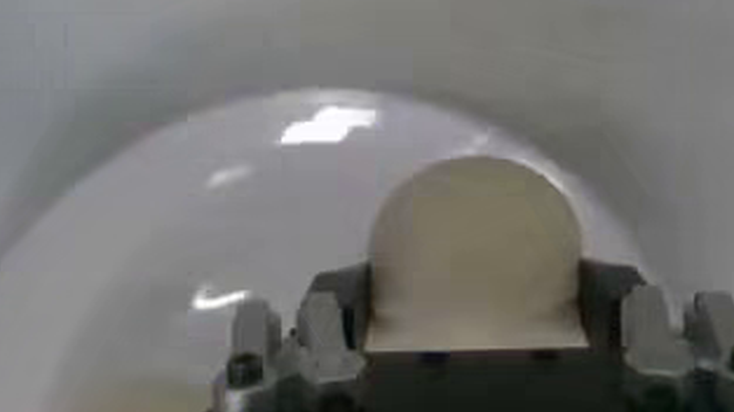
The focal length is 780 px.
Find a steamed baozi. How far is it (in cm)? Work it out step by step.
Location: (477, 251)
Endpoints: (369, 252), (582, 252)
Apparent size = 582 - 369 = 213 px
Real size ≈ 6.4 cm
Depth = focal length × real size / apparent size = 780 × 6.4 / 213 = 23.4 cm
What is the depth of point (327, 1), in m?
0.372
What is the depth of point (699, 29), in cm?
38.6
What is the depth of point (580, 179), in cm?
37.3
